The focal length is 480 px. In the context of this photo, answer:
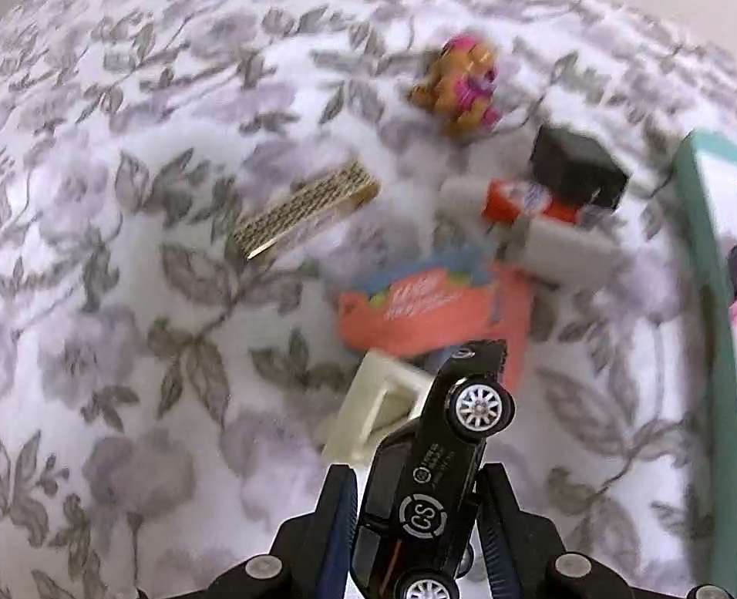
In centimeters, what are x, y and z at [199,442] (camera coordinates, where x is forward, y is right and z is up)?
(20.6, -8.1, -6.5)

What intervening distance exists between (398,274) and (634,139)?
20.9cm

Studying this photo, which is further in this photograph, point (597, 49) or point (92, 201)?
point (597, 49)

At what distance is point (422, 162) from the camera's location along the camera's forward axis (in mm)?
270

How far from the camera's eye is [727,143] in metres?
0.24

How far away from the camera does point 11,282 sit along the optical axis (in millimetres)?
250

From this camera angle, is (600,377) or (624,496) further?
(600,377)

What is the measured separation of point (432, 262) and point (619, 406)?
11.6 centimetres

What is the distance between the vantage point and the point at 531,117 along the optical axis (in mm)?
287

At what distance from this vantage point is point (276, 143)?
28.1cm

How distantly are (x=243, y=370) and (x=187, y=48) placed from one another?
28.9 cm

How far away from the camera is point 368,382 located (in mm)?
186

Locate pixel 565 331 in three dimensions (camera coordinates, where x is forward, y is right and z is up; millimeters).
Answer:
(224, 99, -15)

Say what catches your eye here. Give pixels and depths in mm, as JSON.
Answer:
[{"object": "black charger", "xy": [575, 166], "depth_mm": 216}, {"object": "orange case", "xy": [421, 309], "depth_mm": 192}, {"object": "black toy car", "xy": [432, 490], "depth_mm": 91}, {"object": "white block", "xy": [567, 247], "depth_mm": 199}, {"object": "gold bar", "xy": [305, 209], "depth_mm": 240}, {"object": "floral bedspread", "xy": [66, 328], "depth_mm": 234}]

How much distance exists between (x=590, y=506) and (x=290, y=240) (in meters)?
0.20

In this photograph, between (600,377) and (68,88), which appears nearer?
(600,377)

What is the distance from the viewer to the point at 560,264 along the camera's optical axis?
0.20 metres

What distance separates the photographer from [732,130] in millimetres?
291
